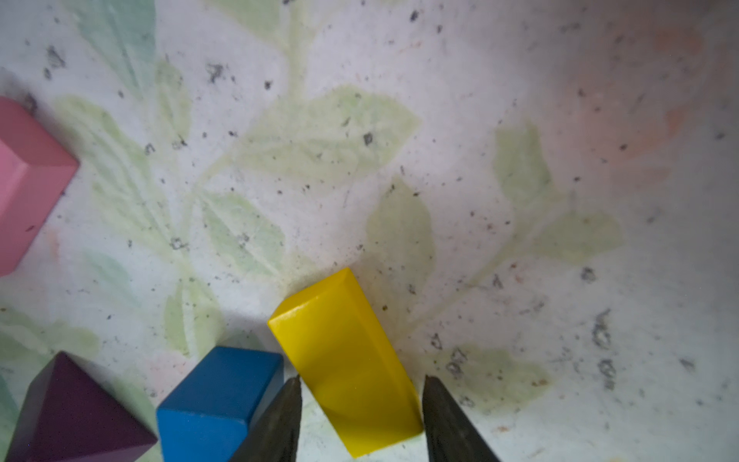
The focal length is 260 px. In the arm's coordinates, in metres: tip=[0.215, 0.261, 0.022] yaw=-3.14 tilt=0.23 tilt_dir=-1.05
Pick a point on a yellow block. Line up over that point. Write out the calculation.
Yellow block: at (347, 360)
Where the gripper would land: (359, 392)
Gap right in the picture ≈ -0.003 m
Gap up in the picture ≈ 0.017 m
Picture right, in the arm's axes = (cos(yaw), sin(yaw)) = (cos(-3.14), sin(-3.14)) = (-1.000, -0.002)
Picture up, in the arm's axes = (-sin(yaw), cos(yaw)) = (0.002, -1.000)
Move = gap right · picture right + gap up · picture up = -0.003 · (-1.000, -0.002) + 0.017 · (0.002, -1.000) = (0.003, -0.017) m
New position = tip + move = (0.215, 0.261) + (0.003, -0.017) = (0.218, 0.244) m
Distance to move = √(0.003² + (-0.017)²) = 0.017 m
Lined up already (within 0.02 m)? 0.017 < 0.02, so yes
